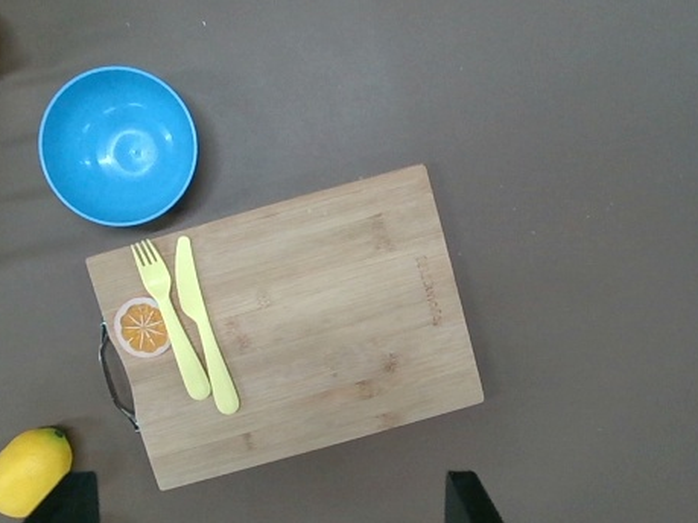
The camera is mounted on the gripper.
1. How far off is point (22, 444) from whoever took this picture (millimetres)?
The z-distance from the camera to point (22, 444) is 514 mm.
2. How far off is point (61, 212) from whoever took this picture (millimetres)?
The z-distance from the camera to point (61, 212) is 535 mm.
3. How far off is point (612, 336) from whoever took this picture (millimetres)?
The z-distance from the camera to point (612, 336) is 594 mm.
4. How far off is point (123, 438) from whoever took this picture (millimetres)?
The z-distance from the camera to point (123, 438) is 559 mm.
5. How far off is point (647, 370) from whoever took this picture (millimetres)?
The z-distance from the camera to point (647, 370) is 600 mm.
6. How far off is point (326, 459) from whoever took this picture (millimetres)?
The z-distance from the camera to point (326, 459) is 580 mm.
